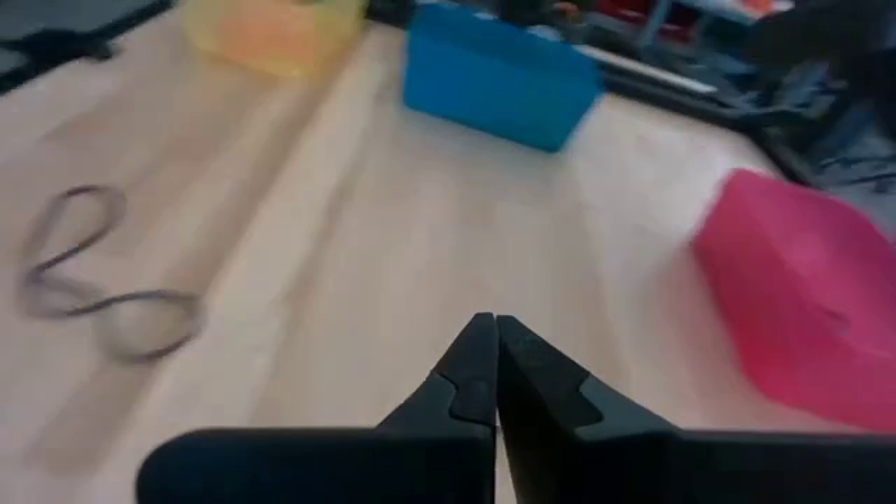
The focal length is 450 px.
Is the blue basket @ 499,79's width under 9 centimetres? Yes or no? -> no
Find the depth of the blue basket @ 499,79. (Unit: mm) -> 400 millimetres
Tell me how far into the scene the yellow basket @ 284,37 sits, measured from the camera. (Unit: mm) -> 386 millimetres
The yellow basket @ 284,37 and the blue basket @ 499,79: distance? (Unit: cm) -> 18.8 centimetres
